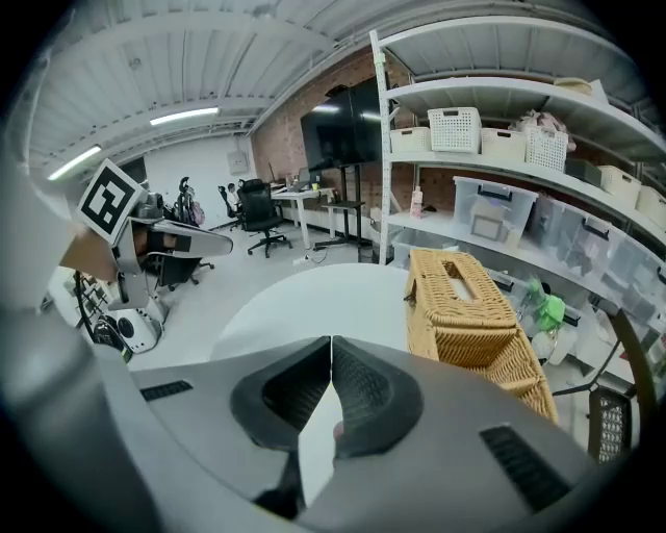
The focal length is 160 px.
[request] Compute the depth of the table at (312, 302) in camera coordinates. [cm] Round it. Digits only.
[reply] 32
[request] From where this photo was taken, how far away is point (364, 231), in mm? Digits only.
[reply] 2153
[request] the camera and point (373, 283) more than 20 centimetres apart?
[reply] Yes.
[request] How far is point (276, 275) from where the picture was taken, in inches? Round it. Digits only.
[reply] 66
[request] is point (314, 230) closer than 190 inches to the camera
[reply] Yes.
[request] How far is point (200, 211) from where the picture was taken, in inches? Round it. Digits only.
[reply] 94
